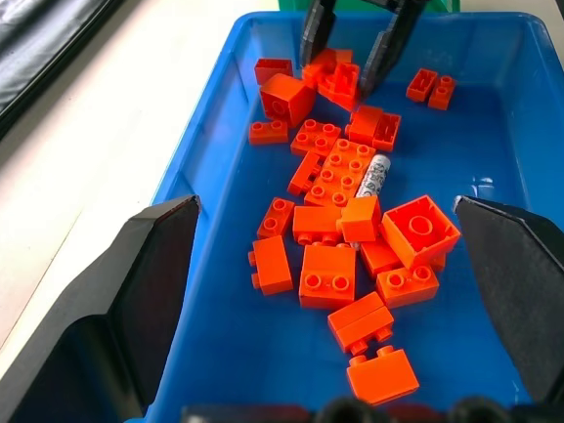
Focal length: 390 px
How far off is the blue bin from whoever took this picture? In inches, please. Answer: 10.6
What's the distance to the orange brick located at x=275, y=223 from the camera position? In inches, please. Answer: 9.4
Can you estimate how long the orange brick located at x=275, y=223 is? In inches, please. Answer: 1.0
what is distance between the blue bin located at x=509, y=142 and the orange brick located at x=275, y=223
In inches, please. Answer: 6.9
